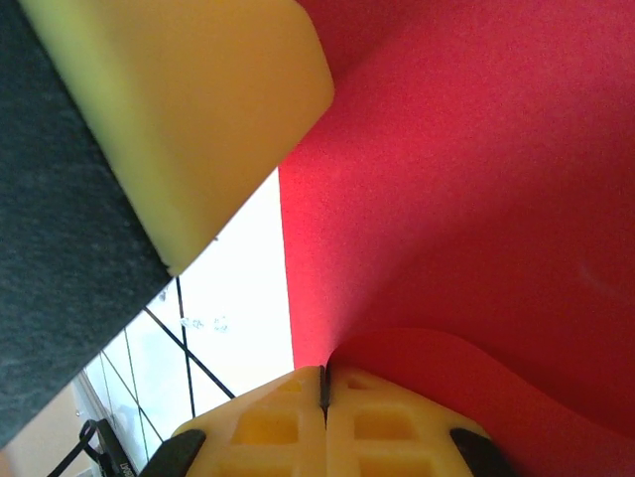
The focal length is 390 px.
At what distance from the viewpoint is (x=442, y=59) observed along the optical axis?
61 mm

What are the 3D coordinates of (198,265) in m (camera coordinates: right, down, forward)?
(-0.045, 0.009, 0.148)

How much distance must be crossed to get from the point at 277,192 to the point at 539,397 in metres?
0.07

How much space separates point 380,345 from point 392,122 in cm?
4.4

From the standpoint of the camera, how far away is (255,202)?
10.9cm

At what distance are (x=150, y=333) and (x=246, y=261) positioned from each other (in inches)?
5.08

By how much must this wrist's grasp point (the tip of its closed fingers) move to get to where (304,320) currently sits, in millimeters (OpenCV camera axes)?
(-5, -14, 10)

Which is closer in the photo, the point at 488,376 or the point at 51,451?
the point at 488,376

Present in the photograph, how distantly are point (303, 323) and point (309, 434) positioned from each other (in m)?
0.04

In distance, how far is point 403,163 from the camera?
70 millimetres

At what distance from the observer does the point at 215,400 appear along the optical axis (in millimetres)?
165

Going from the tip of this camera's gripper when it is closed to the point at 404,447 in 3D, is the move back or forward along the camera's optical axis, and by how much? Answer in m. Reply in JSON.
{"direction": "back", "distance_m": 0.034}

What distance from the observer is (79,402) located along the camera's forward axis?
0.58 meters

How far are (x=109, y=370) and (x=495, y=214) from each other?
365 millimetres

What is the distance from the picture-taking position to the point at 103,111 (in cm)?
3.5

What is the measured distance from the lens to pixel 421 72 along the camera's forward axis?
64mm

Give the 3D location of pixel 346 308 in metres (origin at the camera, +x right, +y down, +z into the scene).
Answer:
(0.007, 0.015, 0.090)

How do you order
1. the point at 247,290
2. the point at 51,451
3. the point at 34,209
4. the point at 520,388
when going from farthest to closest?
1. the point at 51,451
2. the point at 247,290
3. the point at 520,388
4. the point at 34,209

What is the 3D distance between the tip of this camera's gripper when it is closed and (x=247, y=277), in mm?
44

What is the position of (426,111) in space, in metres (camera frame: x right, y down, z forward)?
(0.018, -0.022, 0.065)

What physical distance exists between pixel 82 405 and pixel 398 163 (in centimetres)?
64.5

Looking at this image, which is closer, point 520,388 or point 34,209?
point 34,209

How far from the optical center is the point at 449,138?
0.206 ft

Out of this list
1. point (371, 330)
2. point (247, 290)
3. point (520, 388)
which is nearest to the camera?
point (520, 388)

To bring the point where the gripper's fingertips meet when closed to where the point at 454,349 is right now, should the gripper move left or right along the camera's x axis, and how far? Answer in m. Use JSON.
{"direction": "right", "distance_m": 0.022}

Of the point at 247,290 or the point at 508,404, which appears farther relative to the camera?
the point at 247,290

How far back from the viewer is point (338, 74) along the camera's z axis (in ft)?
0.25
